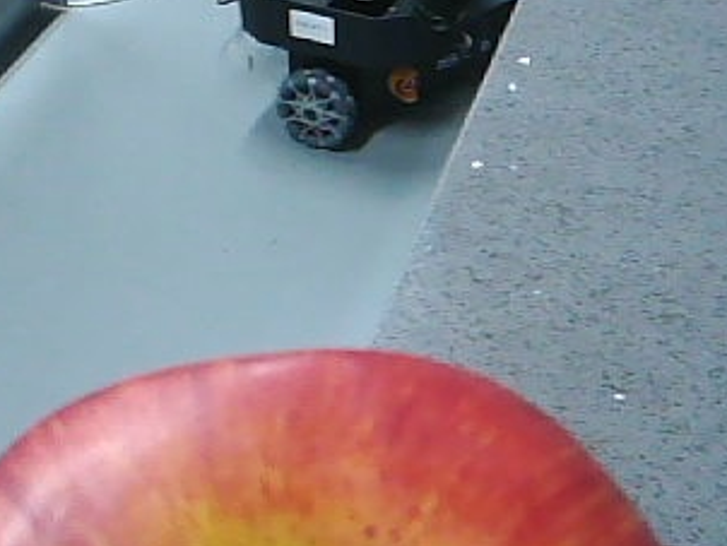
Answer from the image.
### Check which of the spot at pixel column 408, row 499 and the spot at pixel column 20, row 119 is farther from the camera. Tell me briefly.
Looks like the spot at pixel column 20, row 119.

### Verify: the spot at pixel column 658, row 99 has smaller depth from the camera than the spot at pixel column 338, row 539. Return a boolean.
False

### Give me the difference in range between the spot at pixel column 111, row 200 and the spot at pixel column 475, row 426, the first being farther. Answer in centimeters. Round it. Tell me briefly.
by 200 cm

